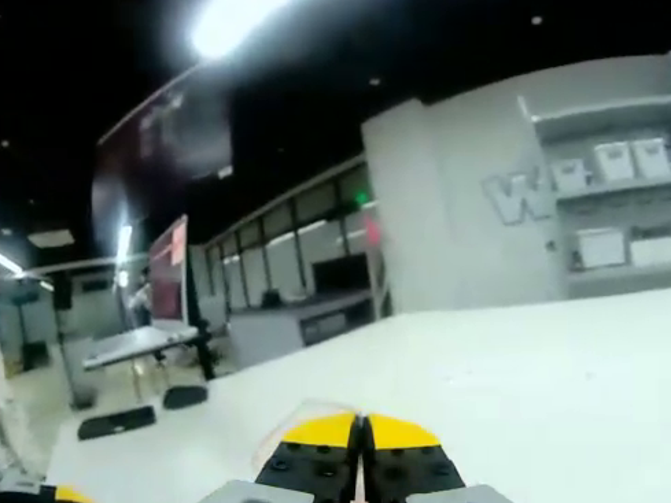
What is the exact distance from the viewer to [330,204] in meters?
4.203

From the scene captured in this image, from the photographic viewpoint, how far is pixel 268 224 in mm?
5032

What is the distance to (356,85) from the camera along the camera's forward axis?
2.678 metres

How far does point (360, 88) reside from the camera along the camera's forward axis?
2.716 metres

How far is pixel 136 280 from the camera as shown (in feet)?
12.740

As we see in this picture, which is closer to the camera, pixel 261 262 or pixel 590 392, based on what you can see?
pixel 590 392

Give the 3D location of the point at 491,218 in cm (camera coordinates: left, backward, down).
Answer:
(-141.5, -237.5, -32.8)

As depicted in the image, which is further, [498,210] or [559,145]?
[498,210]

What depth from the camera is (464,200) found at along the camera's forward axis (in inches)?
100.00

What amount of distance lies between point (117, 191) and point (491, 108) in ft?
9.731

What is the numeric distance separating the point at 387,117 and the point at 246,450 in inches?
125.51

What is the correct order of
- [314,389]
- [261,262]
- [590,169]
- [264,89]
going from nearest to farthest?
1. [314,389]
2. [590,169]
3. [264,89]
4. [261,262]

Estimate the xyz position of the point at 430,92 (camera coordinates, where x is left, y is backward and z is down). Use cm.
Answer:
(-97.7, -268.1, -174.0)

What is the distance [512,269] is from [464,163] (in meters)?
1.098

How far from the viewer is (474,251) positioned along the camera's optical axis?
2.482 m

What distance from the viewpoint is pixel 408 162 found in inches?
108.71

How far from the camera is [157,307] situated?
680 millimetres

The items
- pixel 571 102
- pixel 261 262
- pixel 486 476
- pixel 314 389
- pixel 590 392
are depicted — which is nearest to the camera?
pixel 486 476

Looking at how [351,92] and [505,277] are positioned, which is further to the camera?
[351,92]

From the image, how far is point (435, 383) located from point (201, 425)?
38.8 centimetres

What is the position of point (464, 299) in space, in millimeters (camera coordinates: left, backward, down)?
(-1186, -2468, 428)

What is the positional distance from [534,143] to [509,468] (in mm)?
2043

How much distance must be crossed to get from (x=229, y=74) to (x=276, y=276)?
450.8 centimetres
